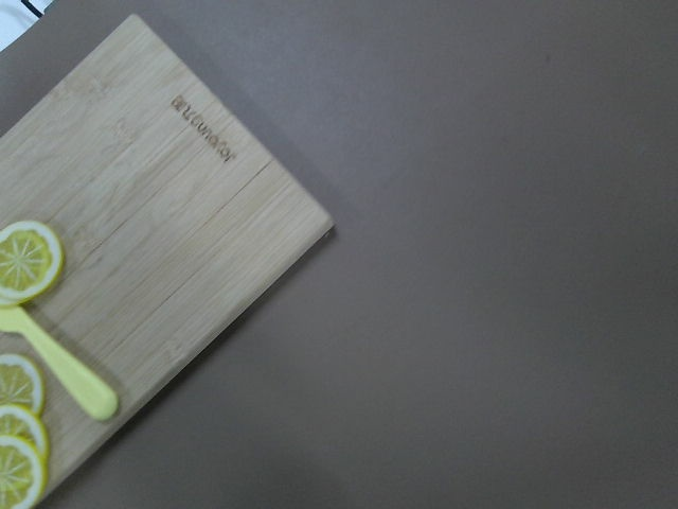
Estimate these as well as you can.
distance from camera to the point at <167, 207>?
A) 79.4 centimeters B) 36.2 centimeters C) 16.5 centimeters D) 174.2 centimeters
B
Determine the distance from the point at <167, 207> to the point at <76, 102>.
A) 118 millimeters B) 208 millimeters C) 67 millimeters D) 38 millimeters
A
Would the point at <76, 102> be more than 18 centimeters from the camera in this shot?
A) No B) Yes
B
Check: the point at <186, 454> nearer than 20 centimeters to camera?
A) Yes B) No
B
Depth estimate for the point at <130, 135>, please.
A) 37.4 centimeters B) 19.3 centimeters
A
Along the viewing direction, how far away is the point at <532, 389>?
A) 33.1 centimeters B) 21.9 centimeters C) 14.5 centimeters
A
